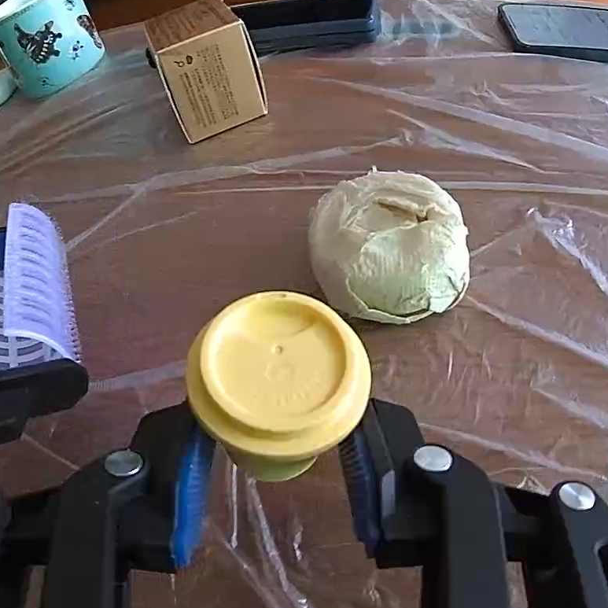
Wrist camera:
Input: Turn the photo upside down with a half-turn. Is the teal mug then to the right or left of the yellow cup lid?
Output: right
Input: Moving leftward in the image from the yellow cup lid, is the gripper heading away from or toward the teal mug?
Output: toward
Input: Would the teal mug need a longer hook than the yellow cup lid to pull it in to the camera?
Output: yes
